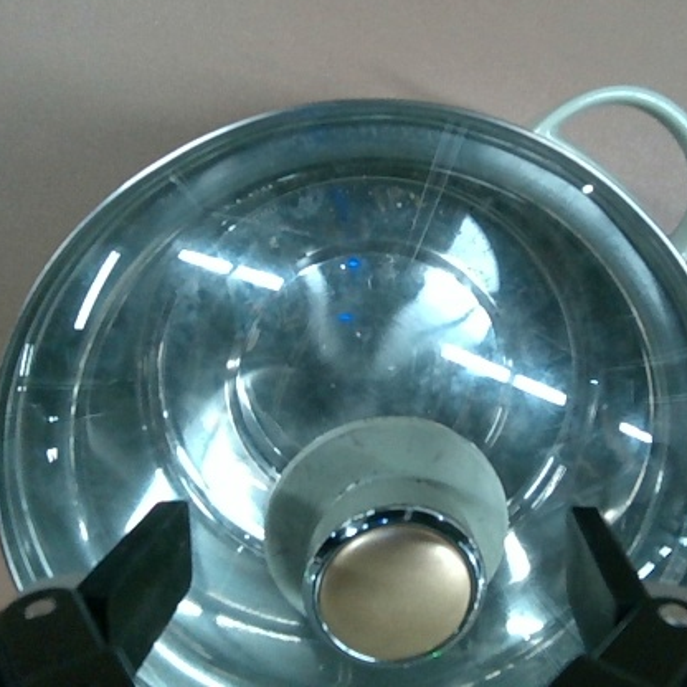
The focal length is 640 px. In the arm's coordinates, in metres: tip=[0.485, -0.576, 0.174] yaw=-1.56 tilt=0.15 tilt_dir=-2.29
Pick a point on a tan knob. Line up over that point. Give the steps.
Tan knob: pixel (393, 588)
Spot straight below the gripper: (379, 539)
Offset right in the picture ≈ 0.002 m
Offset up in the picture ≈ -0.006 m
Picture right, in the arm's axes = (cos(yaw), sin(yaw)) = (cos(-1.56), sin(-1.56)) = (0.011, -1.000)
Picture up, in the arm's axes = (-sin(yaw), cos(yaw)) = (1.000, 0.011)
Move = offset right × picture right + offset up × picture up = 0.002 × (0.011, -1.000) + (-0.006) × (1.000, 0.011) = (-0.006, -0.002) m
Target = tip + move = (0.485, -0.576) + (-0.006, -0.002) = (0.479, -0.578) m
Length of the move = √((-0.006)² + (-0.002)²) = 0.006 m
Lined up before moving (within 0.02 m)? 0.006 < 0.02, so yes
